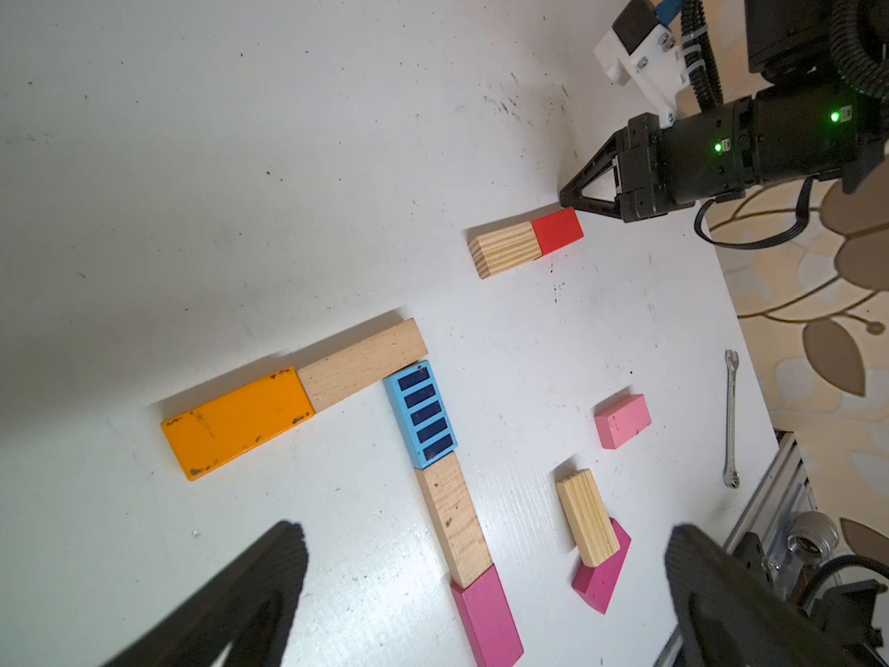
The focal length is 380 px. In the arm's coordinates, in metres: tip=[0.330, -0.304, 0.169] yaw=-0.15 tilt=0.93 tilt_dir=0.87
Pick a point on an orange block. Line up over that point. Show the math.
Orange block: pixel (237, 423)
Spot straight below the gripper: (337, 489)
Error right in the image ≈ -0.053 m
Error up in the image ≈ 0.032 m
Image right, in the arm's axes = (cos(yaw), sin(yaw)) = (cos(-0.15), sin(-0.15)) = (0.989, -0.149)
Image up, in the arm's axes = (-sin(yaw), cos(yaw)) = (0.149, 0.989)
Move = error right × image right + error up × image up = -0.053 × (0.989, -0.149) + 0.032 × (0.149, 0.989) = (-0.048, 0.040) m
Goal = tip + move = (0.330, -0.304) + (-0.048, 0.040) = (0.282, -0.264) m
Distance to move = √((-0.048)² + 0.040²) = 0.062 m
Already lined up (within 0.02 m)? 0.062 ≥ 0.02, so no
